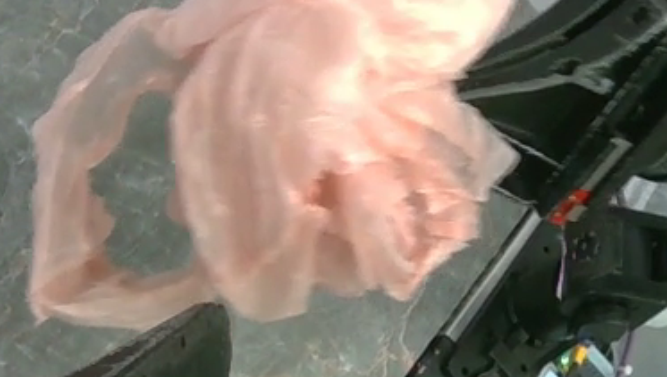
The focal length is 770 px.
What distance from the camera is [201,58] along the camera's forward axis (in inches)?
8.70

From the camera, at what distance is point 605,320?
490mm

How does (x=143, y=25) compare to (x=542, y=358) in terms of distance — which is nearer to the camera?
(x=143, y=25)

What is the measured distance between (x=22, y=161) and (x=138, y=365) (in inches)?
16.28

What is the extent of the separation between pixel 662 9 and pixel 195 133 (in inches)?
6.99

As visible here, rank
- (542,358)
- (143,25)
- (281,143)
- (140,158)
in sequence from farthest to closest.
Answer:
(542,358) > (140,158) > (143,25) > (281,143)

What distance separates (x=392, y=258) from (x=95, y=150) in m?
0.102

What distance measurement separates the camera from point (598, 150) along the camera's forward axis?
30.3 centimetres

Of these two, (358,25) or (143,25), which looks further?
(143,25)

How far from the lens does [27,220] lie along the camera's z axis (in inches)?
18.99

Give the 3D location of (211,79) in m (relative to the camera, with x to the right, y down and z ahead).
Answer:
(-0.031, -0.028, 0.211)

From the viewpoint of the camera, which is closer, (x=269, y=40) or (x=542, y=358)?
(x=269, y=40)

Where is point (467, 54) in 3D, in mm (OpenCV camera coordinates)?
(43, -42, 242)

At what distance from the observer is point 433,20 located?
0.232 meters

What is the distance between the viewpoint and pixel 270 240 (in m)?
0.216

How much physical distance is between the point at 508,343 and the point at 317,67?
16.97 inches

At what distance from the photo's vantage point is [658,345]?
0.666m

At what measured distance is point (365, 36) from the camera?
0.216 meters

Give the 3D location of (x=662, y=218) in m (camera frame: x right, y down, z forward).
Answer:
(0.225, 0.020, 0.501)

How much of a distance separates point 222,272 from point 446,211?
71 millimetres

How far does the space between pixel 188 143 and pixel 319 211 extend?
38 millimetres

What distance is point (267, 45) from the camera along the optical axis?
209 mm

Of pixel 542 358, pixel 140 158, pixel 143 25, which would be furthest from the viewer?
pixel 542 358
